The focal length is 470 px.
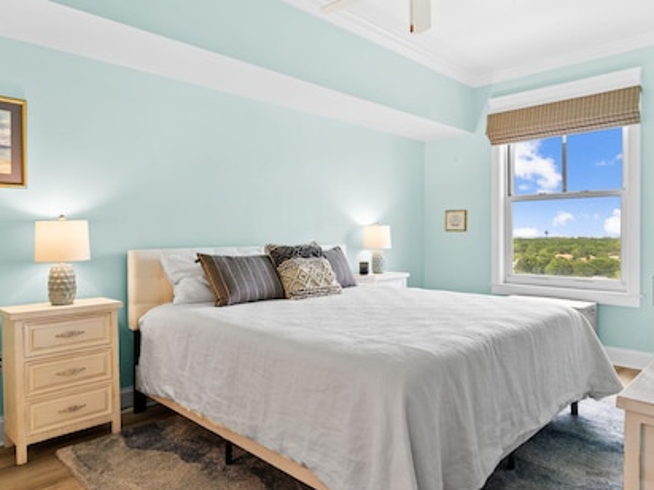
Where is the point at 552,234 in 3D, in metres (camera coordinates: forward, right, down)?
(4.54, 2.21, -0.10)

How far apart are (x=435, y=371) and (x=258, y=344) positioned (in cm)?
82

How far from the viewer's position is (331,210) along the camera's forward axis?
448cm

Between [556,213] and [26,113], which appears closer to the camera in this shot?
[26,113]

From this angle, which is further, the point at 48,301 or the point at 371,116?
the point at 371,116

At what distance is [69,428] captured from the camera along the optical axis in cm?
252

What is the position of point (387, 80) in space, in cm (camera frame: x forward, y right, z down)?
(394, 52, -141)

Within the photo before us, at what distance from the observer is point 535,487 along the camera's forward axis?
2113 millimetres

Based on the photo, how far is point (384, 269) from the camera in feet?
15.8

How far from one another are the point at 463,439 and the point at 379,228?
306 cm

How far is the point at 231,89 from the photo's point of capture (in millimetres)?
3583

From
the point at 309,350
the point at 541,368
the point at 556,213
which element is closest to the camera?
the point at 309,350

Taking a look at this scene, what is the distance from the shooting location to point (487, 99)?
481 cm

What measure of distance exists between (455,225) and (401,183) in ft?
2.46

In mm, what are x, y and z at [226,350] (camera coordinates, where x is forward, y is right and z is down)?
(2246, -481, 508)

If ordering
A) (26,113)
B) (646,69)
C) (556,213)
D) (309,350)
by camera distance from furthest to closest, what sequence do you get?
1. (556,213)
2. (646,69)
3. (26,113)
4. (309,350)

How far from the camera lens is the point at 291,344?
1.97m

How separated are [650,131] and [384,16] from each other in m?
2.39

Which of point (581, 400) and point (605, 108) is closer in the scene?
point (581, 400)

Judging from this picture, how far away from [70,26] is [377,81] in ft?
7.47

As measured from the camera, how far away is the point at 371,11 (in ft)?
11.5

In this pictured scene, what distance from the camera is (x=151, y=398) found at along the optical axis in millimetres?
2969

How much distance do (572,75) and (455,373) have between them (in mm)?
3686
